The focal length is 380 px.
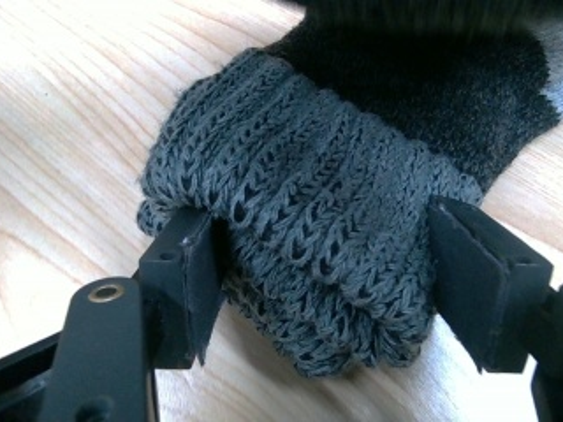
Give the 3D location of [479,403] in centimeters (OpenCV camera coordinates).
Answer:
(5.1, 5.0, 9.6)

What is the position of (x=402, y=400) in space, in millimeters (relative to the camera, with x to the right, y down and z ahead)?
(31, 49, 97)

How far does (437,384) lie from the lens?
0.324 feet

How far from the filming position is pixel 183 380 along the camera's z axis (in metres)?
0.10

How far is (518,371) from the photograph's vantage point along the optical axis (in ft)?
0.23

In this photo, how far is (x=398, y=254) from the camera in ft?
0.26

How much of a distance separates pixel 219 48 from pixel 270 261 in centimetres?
12.2

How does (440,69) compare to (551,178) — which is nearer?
(440,69)

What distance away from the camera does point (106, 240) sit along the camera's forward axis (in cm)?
12.2

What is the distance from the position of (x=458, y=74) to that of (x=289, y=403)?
97 mm

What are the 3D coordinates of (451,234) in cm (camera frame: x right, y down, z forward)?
(3.5, 0.5, 7.7)

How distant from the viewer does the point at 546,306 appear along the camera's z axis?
2.50 inches

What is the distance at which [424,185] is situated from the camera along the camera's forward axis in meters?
0.09

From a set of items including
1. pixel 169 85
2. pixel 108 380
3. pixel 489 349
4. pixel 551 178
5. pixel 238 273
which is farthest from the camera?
pixel 169 85

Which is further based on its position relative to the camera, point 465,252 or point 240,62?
point 240,62

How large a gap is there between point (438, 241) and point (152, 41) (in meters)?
0.15

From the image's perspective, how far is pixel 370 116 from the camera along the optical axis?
0.09 metres

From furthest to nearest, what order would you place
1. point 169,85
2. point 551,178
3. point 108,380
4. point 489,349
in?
point 169,85 → point 551,178 → point 489,349 → point 108,380

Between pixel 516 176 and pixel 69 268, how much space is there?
15.0cm

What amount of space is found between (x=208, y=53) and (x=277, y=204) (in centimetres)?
11.6

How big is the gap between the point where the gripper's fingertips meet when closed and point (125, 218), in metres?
0.07

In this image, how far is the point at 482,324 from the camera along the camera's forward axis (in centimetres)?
6.8

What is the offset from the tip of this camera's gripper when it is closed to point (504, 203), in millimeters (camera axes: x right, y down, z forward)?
(63, -9, 14)

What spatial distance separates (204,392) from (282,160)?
0.06m

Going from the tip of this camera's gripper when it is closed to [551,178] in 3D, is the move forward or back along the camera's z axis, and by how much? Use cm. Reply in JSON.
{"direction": "forward", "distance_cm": 1.9}

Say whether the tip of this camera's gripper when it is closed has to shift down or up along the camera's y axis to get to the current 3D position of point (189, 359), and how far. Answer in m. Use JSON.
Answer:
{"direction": "down", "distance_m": 0.021}

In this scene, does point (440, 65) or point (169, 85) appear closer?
point (440, 65)
